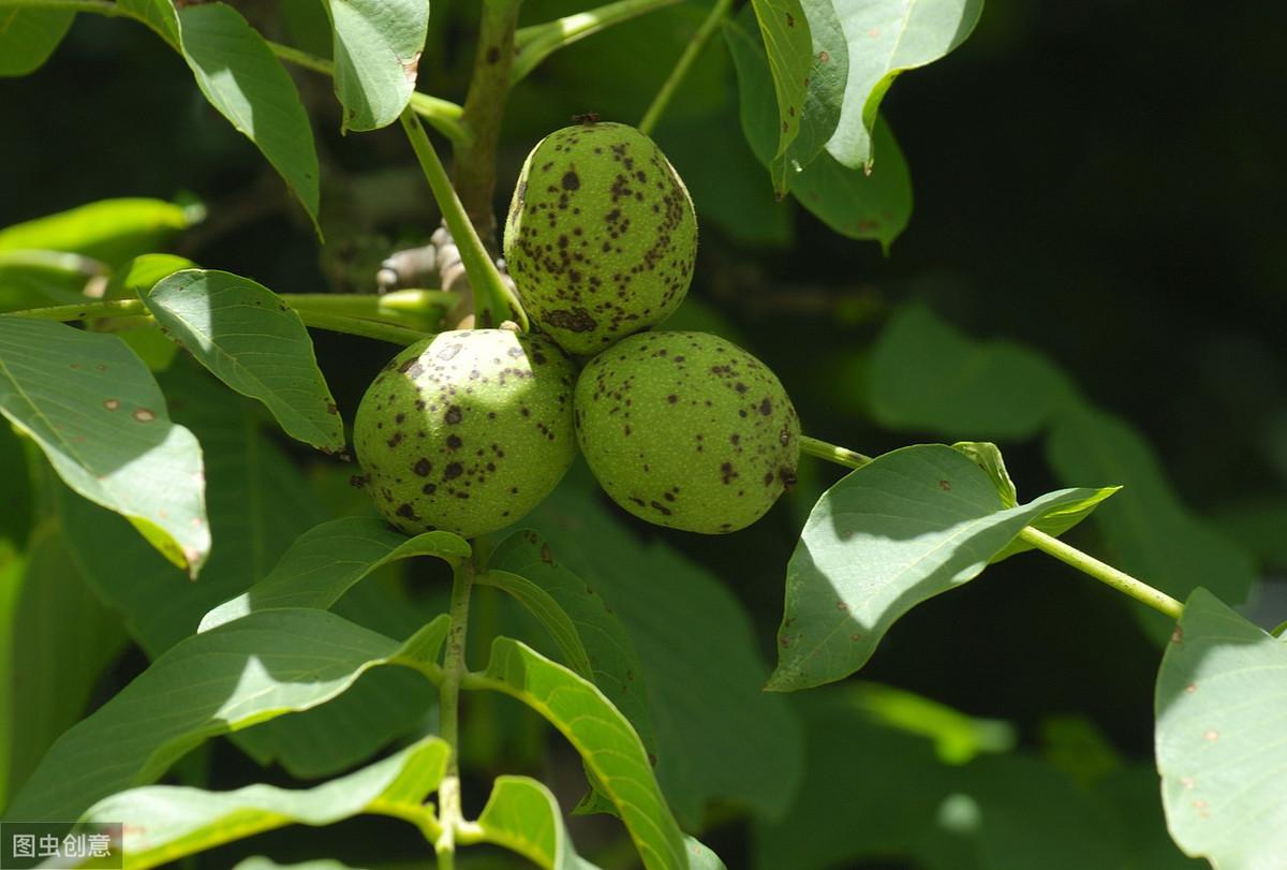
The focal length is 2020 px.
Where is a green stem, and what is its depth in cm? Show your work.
Pixel: (1032, 539)
Edges: (800, 438), (1182, 607)
Size in the image = sqrt((1182 - 800)**2 + (607 - 438)**2) = 418 px
Physical size ~ 8.5 cm
Depth = focal length * physical size / size in the image = 2020 * 8.5 / 418 = 41.1 cm
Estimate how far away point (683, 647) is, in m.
0.590
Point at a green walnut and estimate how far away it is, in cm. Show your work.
Pixel: (600, 236)
Edges: (597, 352), (600, 124)
Size in the image = sqrt((600 - 597)**2 + (352 - 124)**2) = 228 px
Physical size ~ 4.9 cm
Depth = focal length * physical size / size in the image = 2020 * 4.9 / 228 = 43.4 cm
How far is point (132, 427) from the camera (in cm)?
37.5
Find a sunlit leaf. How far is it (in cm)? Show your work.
Pixel: (889, 555)
Edges: (768, 683), (987, 475)
Size in the image = sqrt((987 - 768)**2 + (683 - 475)**2) = 302 px
Physical size ~ 5.9 cm
Depth = focal length * physical size / size in the image = 2020 * 5.9 / 302 = 39.5 cm
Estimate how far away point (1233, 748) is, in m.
0.372
